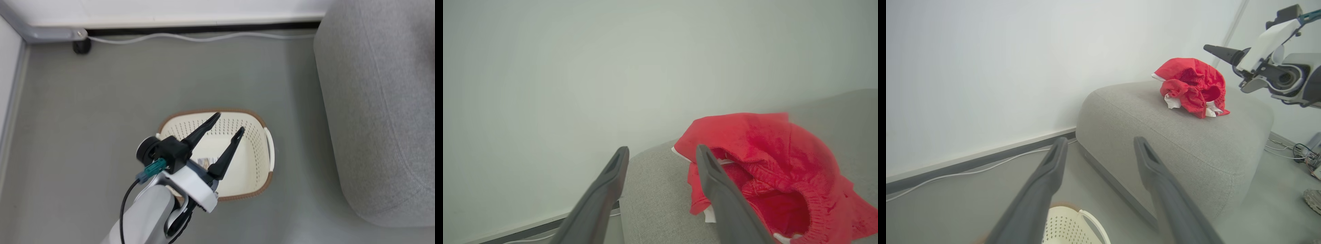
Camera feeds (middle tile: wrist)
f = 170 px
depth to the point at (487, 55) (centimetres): 34
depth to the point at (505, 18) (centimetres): 33
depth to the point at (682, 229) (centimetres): 23
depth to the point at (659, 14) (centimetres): 39
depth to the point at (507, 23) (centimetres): 34
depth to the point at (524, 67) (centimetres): 36
